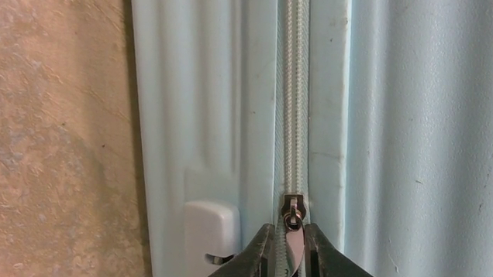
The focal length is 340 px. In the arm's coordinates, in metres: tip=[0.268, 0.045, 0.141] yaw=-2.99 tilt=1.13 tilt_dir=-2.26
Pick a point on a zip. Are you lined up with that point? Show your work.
Zip: at (294, 102)
Where the gripper would land, going straight down: (184, 213)
Error right in the image: about -0.003 m
Error up in the image: about 0.057 m
Image right, in the arm's axes = (cos(yaw), sin(yaw)) = (cos(-2.99), sin(-2.99)) = (-0.989, -0.151)
Image up, in the arm's axes = (-sin(yaw), cos(yaw)) = (0.151, -0.989)
Move = error right * image right + error up * image up = -0.003 * (-0.989, -0.151) + 0.057 * (0.151, -0.989) = (0.012, -0.056) m
Goal = tip + move = (0.268, 0.045) + (0.012, -0.056) = (0.280, -0.011) m
Length of the move = sqrt(0.012^2 + (-0.056)^2) = 0.057 m
Lined up (within 0.02 m)? 0.057 >= 0.02, so no
